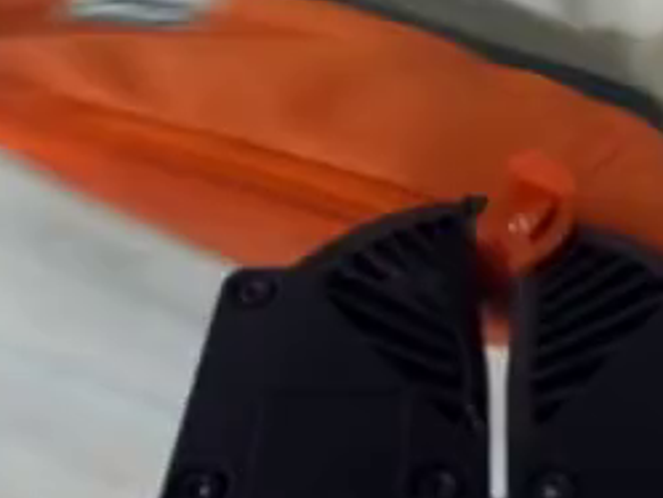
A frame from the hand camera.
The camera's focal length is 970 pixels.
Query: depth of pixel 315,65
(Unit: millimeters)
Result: approximately 246 millimeters
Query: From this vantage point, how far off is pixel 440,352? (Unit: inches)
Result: approximately 6.3 inches
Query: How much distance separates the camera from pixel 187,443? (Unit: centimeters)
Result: approximately 14.5 centimeters
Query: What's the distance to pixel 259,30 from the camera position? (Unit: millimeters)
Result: approximately 264 millimeters
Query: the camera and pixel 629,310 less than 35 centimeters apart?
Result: yes
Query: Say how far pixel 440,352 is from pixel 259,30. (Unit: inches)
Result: approximately 5.2 inches
